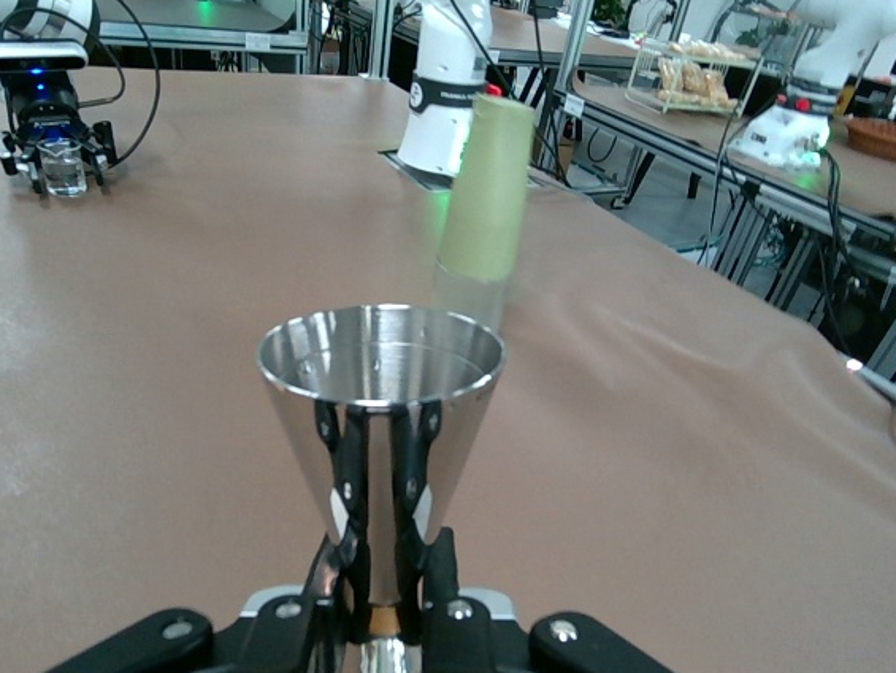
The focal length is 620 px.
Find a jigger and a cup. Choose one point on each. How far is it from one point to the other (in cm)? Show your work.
Jigger: pixel (384, 465), depth ~ 10.1 cm
Cup: pixel (61, 153), depth ~ 73.5 cm
Gap in the image plane ~ 49.5 cm
Depth gap = 73.5 - 10.1 = 63.4 cm
Total distance = sqrt(gap in the image plane**2 + depth gap**2) = sqrt(49.5**2 + 63.4**2) = 80.4 cm
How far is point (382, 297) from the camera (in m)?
0.670
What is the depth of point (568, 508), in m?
0.451
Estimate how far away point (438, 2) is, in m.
0.891
